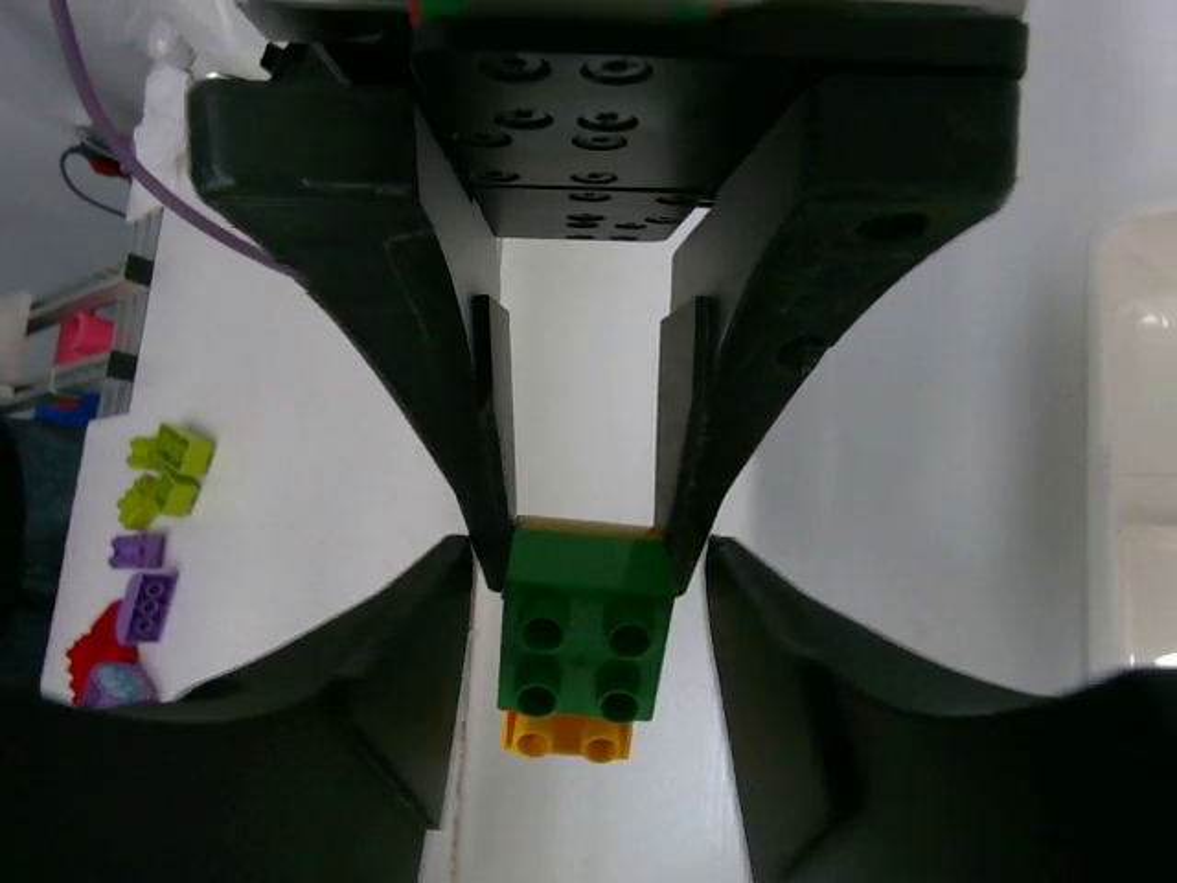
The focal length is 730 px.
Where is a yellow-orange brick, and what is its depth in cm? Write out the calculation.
Location: (571, 738)
Endpoints: (501, 732), (631, 743)
Size in the image = √((631 - 501)² + (743 - 732)²) = 130 px
Real size ≈ 3.0 cm
Depth = focal length × real size / size in the image = 730 × 3.0 / 130 = 16.8 cm
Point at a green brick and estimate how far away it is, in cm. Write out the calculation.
Location: (585, 635)
Endpoints: (578, 715), (595, 525)
Size in the image = √((595 - 578)² + (715 - 525)²) = 191 px
Real size ≈ 3.8 cm
Depth = focal length × real size / size in the image = 730 × 3.8 / 191 = 14.5 cm
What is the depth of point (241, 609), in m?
0.57
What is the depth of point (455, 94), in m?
0.08
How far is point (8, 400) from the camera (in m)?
0.87
